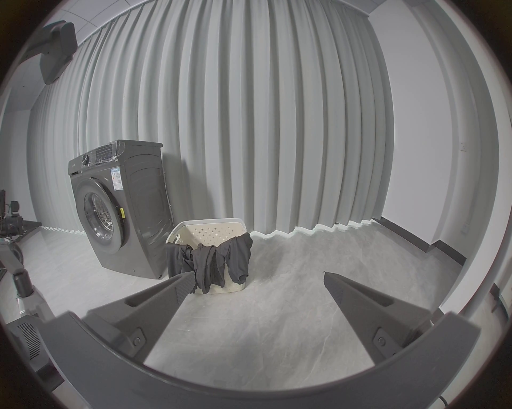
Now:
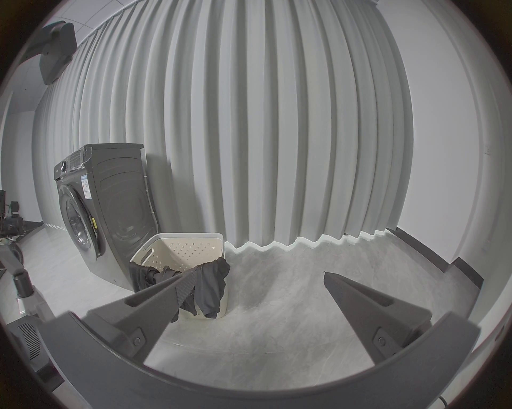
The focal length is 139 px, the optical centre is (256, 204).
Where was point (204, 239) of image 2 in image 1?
[226, 223]
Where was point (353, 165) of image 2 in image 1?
[341, 164]
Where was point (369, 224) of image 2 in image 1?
[356, 214]
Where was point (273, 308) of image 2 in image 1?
[283, 279]
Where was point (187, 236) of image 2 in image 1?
[210, 222]
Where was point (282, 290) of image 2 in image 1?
[288, 266]
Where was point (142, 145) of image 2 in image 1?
[161, 144]
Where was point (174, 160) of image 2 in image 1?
[190, 158]
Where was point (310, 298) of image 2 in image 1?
[312, 271]
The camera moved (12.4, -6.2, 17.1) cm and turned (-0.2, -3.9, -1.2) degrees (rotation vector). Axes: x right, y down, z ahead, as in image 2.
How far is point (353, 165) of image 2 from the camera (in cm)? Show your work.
Same point in image 1: (341, 164)
Lens distortion: too large to triangulate
Depth by eye ~ 87.1 cm
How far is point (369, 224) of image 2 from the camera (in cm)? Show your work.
Same point in image 1: (356, 214)
Lens distortion: too large to triangulate
Depth by eye ~ 107.9 cm
